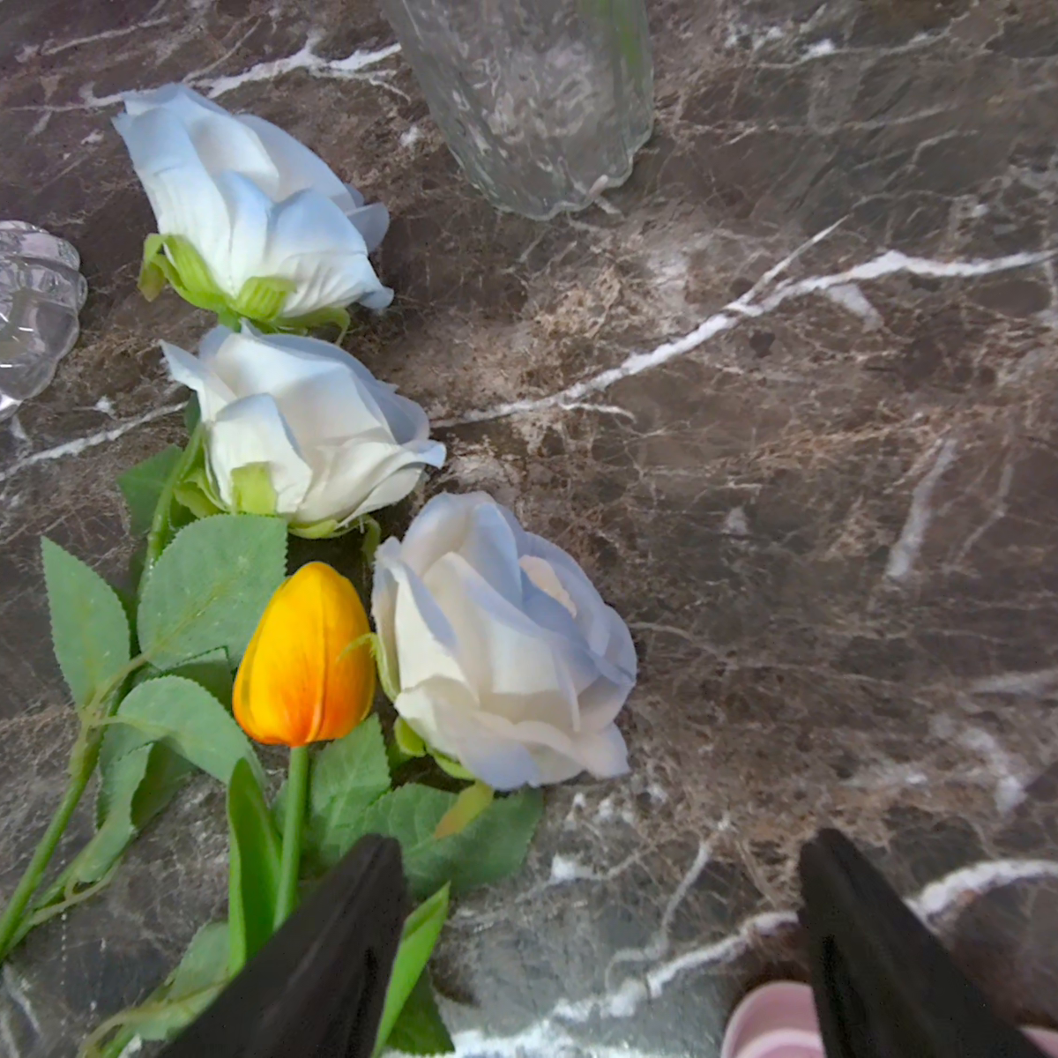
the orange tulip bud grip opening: 1.3 inches
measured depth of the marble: 6.9 inches
